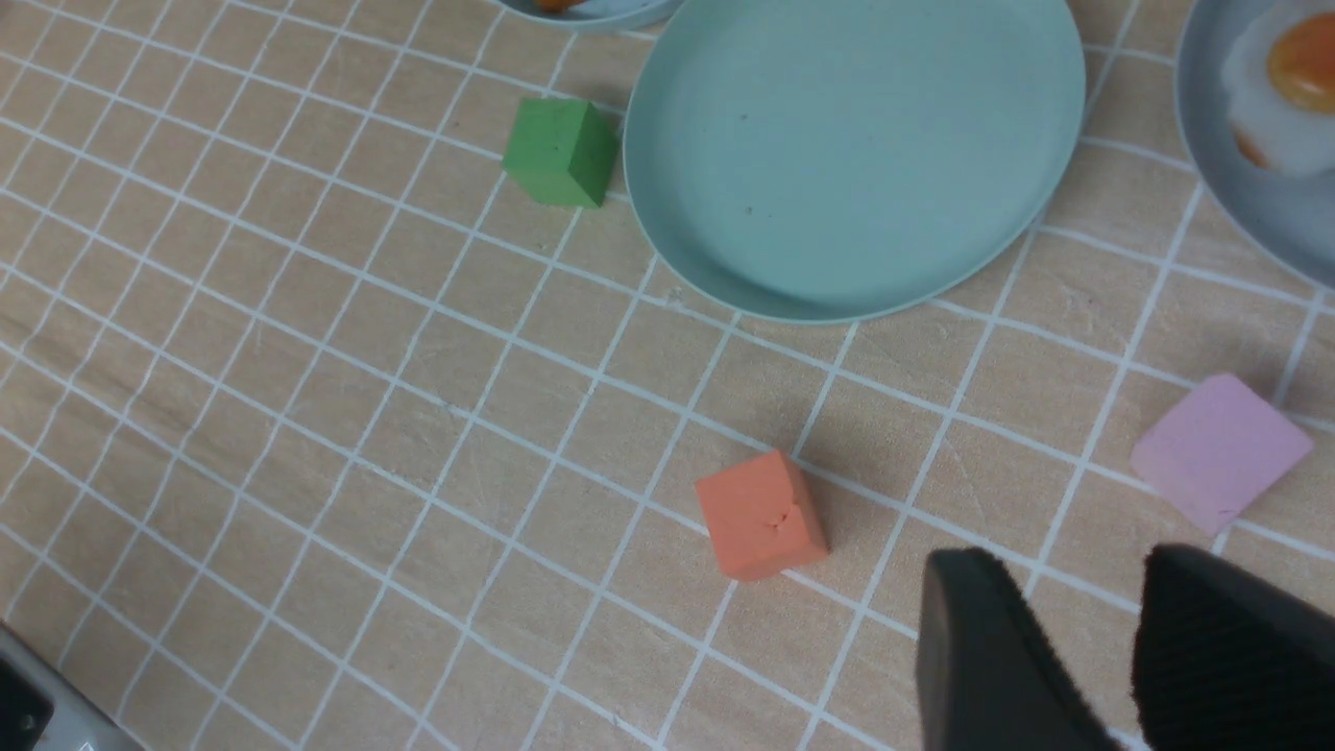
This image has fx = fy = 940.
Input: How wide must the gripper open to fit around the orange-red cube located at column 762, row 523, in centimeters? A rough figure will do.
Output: 4 cm
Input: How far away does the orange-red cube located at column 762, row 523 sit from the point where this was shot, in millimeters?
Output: 331 mm
